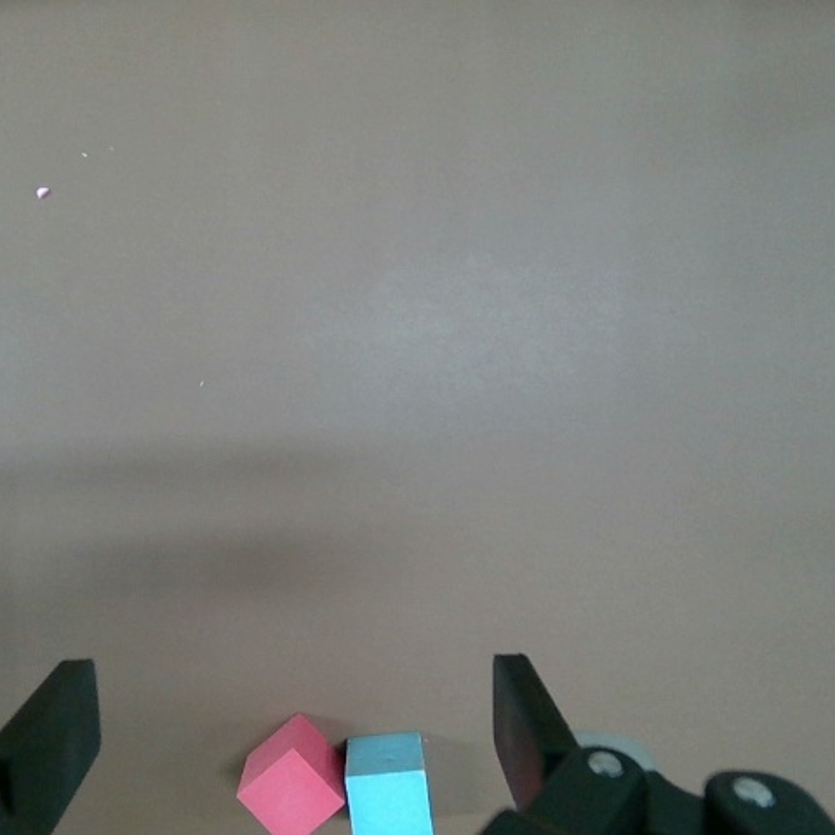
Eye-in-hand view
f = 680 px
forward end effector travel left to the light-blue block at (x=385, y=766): 32.9 centimetres
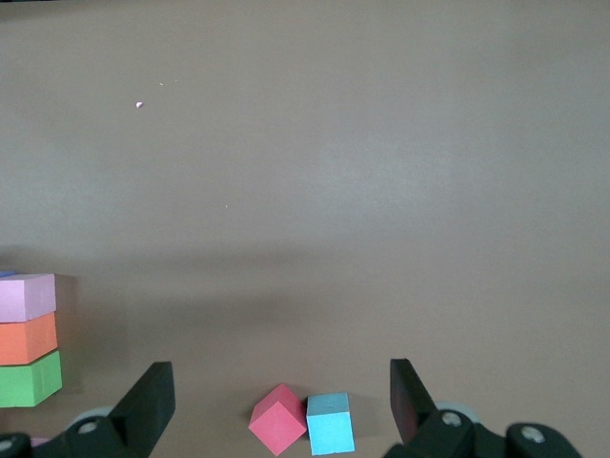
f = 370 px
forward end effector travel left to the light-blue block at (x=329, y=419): 32.9 centimetres
